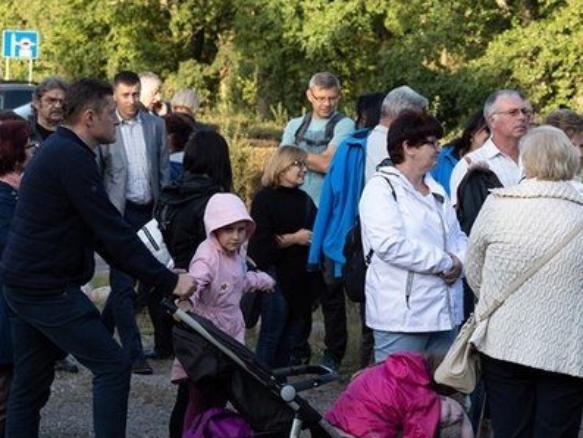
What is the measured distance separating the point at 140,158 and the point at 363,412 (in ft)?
13.5

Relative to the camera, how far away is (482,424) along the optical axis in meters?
6.91

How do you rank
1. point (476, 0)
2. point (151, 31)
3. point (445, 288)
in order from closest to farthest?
point (445, 288), point (476, 0), point (151, 31)

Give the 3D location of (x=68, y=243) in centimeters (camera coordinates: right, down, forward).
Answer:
(-100, 11, 630)

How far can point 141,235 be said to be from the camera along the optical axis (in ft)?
22.2

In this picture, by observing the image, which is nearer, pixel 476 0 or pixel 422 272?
pixel 422 272

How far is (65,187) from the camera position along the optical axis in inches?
244

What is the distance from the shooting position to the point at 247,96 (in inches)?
1642

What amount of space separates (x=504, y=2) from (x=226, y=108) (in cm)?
778

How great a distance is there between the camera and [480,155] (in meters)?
7.56

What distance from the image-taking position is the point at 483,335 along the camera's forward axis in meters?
5.95

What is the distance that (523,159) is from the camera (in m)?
5.94

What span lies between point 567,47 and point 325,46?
22.9 feet

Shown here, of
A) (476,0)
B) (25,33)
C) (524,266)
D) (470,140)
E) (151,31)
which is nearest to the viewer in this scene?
(524,266)

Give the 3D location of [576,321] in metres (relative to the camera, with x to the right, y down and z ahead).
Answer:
(1.19, 0.43, 5.80)

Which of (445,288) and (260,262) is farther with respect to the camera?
(260,262)

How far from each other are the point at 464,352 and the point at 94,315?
168cm

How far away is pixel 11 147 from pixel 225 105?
32603mm

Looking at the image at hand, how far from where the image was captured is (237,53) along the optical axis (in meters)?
40.3

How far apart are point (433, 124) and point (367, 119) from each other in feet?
8.55

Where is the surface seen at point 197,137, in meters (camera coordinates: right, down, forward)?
(-0.57, -0.50, 8.57)

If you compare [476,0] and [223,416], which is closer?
[223,416]

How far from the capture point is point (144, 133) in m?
10.3
